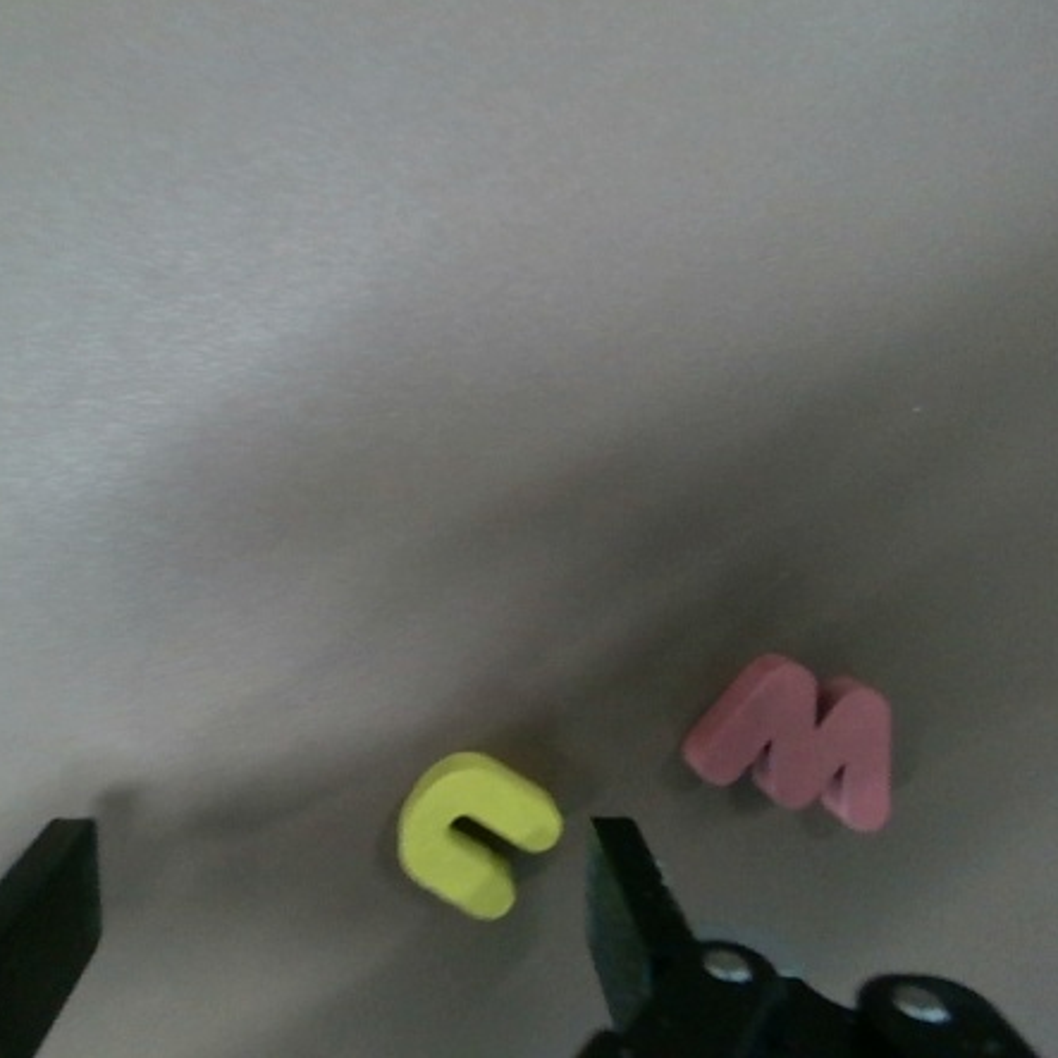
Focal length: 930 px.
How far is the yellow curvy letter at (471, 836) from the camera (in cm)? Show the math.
True size ≈ 2.5 cm
Edge pixels: (435, 895), (512, 771)
Size in pixels = √((512 − 435)² + (895 − 771)²) = 146 px
Depth = focal length × true size / size in pixels = 930 × 2.5 / 146 = 15.9 cm
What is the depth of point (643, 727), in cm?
16.3
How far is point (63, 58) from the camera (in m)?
0.151
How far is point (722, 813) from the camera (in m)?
0.165
